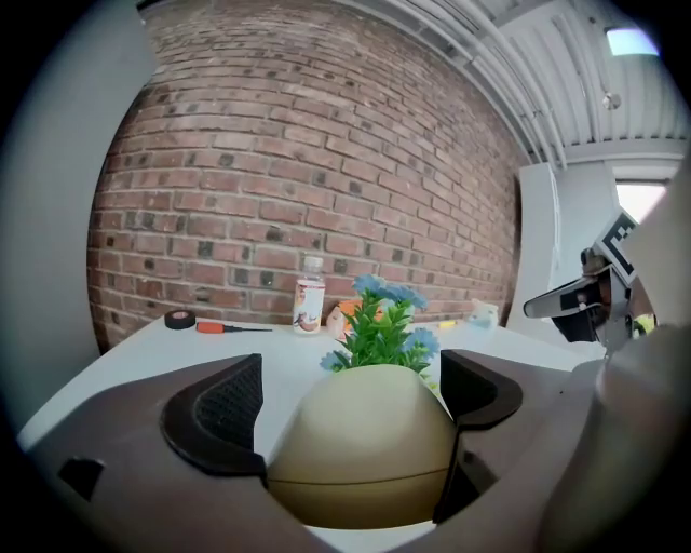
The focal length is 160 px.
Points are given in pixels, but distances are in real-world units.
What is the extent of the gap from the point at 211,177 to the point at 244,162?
0.094 m

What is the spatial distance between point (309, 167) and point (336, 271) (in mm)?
297

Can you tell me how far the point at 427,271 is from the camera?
1.918 ft

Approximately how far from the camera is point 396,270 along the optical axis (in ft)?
1.747

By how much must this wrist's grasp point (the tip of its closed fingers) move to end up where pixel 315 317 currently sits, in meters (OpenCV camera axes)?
(-0.079, 0.038, 0.243)

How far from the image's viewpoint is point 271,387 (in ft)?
0.624

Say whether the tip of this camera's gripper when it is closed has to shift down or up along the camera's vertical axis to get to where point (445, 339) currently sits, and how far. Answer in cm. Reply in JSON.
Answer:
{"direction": "down", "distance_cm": 14.0}

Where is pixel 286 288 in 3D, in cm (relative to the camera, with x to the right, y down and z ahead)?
(-16.2, 3.4, 41.6)

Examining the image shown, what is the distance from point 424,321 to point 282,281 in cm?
55.9

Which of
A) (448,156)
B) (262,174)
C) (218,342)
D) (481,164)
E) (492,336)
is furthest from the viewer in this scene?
(481,164)

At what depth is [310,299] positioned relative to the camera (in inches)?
13.41

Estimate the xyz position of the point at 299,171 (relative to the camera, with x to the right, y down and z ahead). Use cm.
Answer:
(-12.8, -27.8, 37.9)

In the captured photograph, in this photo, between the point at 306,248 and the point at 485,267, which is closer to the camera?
the point at 306,248

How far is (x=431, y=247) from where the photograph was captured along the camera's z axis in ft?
1.894

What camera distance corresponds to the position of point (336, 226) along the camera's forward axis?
1.438ft

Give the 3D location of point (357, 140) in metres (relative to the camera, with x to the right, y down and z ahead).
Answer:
(0.031, -0.416, 0.417)

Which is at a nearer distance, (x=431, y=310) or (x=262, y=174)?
(x=262, y=174)

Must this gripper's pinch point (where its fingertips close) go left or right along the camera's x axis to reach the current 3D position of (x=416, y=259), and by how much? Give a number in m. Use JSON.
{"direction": "right", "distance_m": 0.236}

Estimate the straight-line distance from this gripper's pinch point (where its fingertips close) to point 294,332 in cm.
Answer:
28.5

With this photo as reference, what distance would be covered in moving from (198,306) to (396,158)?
746mm

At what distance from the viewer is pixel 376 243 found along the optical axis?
49.0 centimetres

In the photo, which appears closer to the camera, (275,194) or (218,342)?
(218,342)

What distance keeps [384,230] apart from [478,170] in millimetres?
742

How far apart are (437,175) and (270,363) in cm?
79.6

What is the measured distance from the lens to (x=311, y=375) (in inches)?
9.21

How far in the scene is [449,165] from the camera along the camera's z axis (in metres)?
0.562

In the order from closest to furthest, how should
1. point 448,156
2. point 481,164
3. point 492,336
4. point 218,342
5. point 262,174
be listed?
point 218,342 < point 262,174 < point 492,336 < point 448,156 < point 481,164
